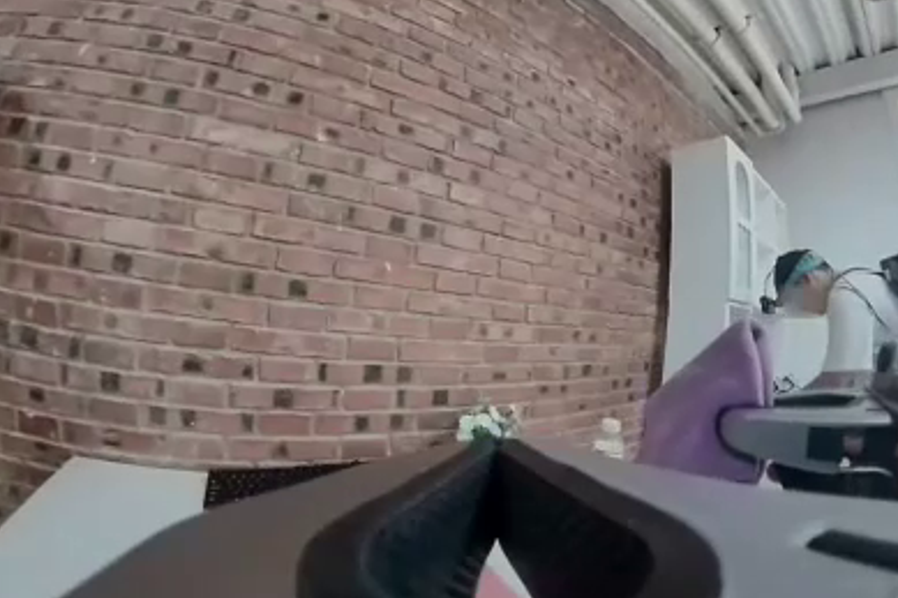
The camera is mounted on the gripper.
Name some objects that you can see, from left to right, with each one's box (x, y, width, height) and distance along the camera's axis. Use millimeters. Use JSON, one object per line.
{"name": "green potted plant", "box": [457, 404, 62, 39], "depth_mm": 728}
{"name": "purple chair", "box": [637, 321, 136, 164], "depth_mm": 196}
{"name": "white cabinet", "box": [665, 136, 125, 243], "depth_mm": 1196}

